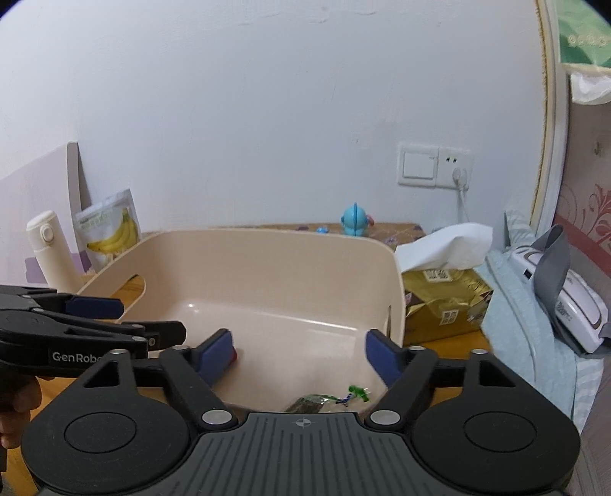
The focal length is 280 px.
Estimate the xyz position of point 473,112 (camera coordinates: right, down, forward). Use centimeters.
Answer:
(36.3, -33.3, 46.1)

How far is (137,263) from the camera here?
310mm

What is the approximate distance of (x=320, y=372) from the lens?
0.938 feet

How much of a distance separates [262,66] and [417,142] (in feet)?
1.140

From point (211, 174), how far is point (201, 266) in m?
0.308

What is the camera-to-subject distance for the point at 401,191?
576 millimetres

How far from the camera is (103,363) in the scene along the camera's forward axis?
0.234 feet

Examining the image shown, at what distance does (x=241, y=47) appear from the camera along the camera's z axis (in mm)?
427

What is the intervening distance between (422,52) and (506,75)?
211 mm

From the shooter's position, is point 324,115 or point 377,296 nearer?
point 377,296

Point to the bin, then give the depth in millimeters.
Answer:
[267,267], 332 millimeters

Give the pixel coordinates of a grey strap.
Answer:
(554, 290)

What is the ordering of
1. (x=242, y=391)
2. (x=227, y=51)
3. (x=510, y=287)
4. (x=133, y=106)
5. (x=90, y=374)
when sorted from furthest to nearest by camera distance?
1. (x=133, y=106)
2. (x=227, y=51)
3. (x=510, y=287)
4. (x=242, y=391)
5. (x=90, y=374)

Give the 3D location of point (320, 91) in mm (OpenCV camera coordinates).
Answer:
(34, -344, 476)

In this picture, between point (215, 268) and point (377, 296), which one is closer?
point (377, 296)

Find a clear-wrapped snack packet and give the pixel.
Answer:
[325, 403]

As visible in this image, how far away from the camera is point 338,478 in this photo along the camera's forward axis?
40mm

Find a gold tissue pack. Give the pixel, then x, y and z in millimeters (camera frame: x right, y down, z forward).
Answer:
(443, 298), at (152, 32, 281)

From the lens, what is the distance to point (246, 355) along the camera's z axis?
1.021 feet

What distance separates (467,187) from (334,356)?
1.638 ft

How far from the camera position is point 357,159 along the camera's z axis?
547mm
